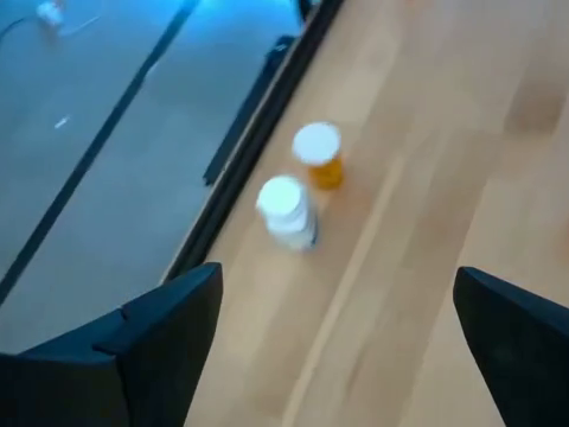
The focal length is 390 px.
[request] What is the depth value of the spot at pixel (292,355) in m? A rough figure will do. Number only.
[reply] 0.36
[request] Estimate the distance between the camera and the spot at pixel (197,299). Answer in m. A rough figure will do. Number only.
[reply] 0.09
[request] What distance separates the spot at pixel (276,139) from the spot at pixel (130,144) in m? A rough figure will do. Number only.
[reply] 1.48
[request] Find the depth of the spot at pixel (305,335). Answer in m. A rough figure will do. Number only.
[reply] 0.37
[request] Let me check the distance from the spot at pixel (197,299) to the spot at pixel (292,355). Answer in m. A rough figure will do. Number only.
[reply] 0.30
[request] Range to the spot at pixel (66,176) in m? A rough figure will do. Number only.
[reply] 1.78
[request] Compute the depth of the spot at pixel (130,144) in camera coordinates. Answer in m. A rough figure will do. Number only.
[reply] 1.76
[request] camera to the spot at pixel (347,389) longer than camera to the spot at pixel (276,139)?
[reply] no
